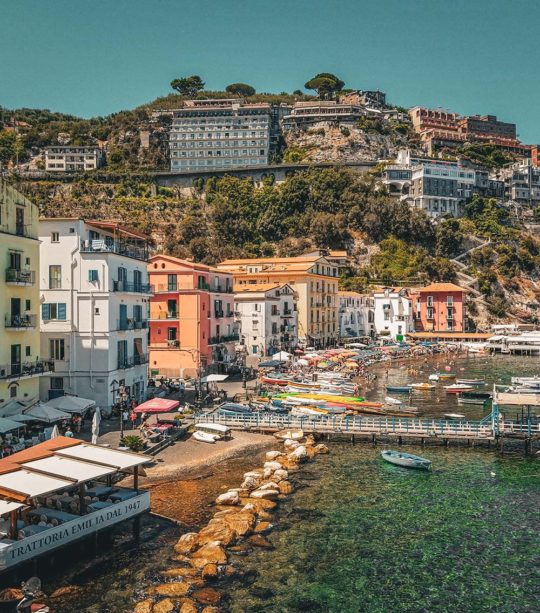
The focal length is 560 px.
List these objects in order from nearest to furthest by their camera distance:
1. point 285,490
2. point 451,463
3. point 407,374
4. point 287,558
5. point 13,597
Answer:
point 13,597 → point 287,558 → point 285,490 → point 451,463 → point 407,374

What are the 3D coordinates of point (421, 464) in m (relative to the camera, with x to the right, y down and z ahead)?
(8.62, 8.99, 31.80)

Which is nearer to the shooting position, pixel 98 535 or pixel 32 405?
pixel 98 535

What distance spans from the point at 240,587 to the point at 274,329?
52.5 metres

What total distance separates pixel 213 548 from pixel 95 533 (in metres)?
4.26

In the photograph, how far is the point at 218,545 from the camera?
20547mm

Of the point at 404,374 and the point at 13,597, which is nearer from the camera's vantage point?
the point at 13,597

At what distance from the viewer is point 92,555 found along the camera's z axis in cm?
2028

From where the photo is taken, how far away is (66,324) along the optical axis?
124ft

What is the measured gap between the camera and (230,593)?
59.9ft

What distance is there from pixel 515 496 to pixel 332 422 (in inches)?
531

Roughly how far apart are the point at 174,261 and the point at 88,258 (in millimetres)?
17562

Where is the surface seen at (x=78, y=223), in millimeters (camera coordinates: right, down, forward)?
(-13039, -5646, 38062)

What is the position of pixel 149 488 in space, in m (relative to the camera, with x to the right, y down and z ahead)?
(-5.88, 8.85, 27.22)

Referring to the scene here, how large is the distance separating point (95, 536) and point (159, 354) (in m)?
35.4

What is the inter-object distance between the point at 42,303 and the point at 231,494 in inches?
809

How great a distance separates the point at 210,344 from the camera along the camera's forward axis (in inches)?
2253

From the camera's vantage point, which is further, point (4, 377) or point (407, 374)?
point (407, 374)

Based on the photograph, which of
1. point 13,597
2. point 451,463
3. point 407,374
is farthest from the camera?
point 407,374

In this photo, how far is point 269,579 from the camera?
19.3 meters

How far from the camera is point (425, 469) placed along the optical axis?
104 ft

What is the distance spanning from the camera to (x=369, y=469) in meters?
31.7

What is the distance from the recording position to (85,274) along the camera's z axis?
37.9m
